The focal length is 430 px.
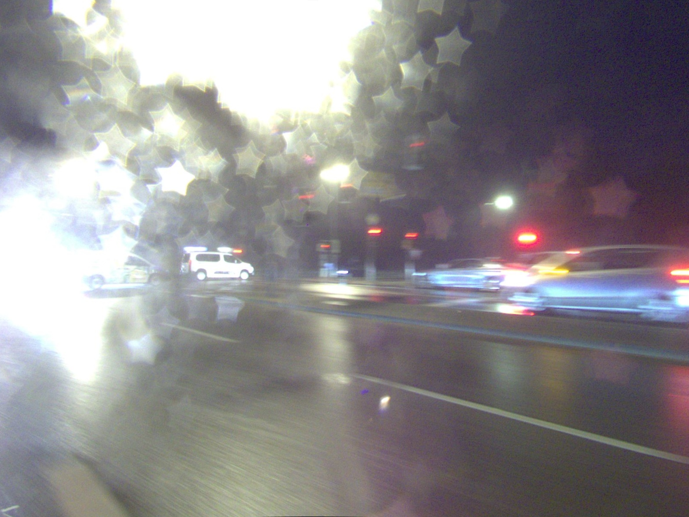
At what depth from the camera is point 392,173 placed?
2816 cm

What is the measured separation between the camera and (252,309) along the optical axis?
11501 millimetres

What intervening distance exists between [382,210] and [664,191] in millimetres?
19874

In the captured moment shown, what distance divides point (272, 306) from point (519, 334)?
6.91 m

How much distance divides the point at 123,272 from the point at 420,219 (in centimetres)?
1982

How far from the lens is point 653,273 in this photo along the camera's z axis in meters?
8.82

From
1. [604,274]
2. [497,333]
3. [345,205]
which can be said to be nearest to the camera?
[497,333]

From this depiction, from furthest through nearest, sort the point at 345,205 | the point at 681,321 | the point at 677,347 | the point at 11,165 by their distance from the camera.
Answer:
the point at 345,205 → the point at 681,321 → the point at 677,347 → the point at 11,165

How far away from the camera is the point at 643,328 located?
7.33 metres

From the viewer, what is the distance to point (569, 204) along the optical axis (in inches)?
1328

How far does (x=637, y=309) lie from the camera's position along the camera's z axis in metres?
9.00

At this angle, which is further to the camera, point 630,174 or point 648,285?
point 630,174

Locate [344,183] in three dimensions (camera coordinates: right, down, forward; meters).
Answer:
(-0.04, -4.65, 27.39)

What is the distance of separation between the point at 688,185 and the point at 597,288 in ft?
93.9

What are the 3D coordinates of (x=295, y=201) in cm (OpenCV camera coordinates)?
(-155, -170, 1319)

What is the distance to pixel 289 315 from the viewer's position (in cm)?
1030

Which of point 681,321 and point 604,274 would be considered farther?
point 604,274

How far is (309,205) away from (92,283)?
12.8 metres

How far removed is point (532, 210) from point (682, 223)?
9294 mm

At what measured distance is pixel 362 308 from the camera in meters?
10.5

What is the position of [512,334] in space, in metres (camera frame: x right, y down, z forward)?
(2.87, 1.26, 7.60)

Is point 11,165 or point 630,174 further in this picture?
point 630,174

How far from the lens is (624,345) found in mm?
6474
